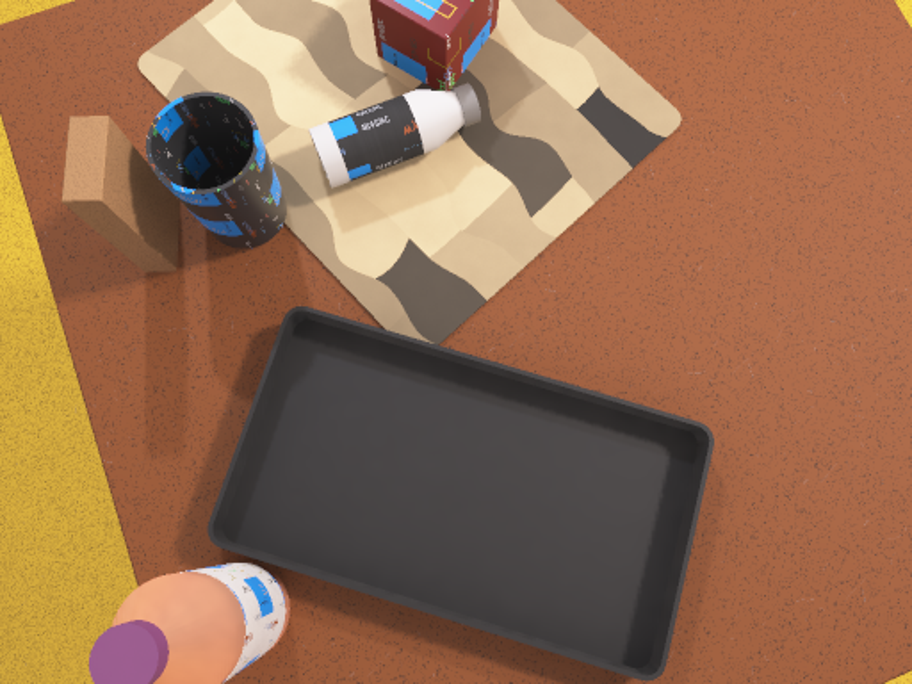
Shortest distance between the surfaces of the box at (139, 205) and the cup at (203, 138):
0.6 inches
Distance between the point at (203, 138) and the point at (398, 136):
5.4 inches
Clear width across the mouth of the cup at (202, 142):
2.6 inches
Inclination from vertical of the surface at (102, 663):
90 degrees
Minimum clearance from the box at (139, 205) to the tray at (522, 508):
3.9 inches
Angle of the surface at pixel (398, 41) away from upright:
0 degrees
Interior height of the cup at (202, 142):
4.1 inches
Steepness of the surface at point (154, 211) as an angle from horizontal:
90 degrees
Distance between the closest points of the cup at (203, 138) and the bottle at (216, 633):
8.9 inches
